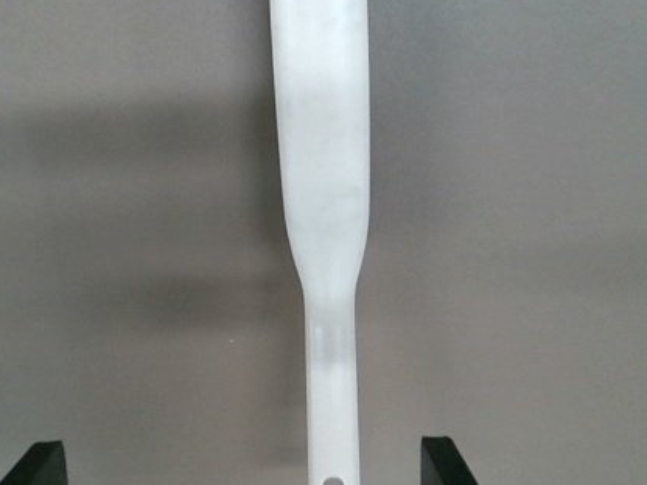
Q1. Depth-wise, how much farther is the spot at (521, 129) than the spot at (450, 453)?
A. 16 centimetres
B. 28 centimetres
A1. A.

Q2. closer one? the spot at (461, 473) / the spot at (386, 317)
A. the spot at (461, 473)
B. the spot at (386, 317)
A2. A.

Q3. What depth would a depth sensor at the camera report for the spot at (190, 362)?
A. 34 centimetres
B. 21 centimetres
A3. A.

Q4. how far away is the spot at (83, 219) from the camera in this shot
A. 31 centimetres
B. 16 centimetres
A4. A.

Q5. How much distance separates the camera from the spot at (181, 277)?
A. 32 centimetres
B. 9 centimetres
C. 61 centimetres
D. 17 centimetres
A5. A.

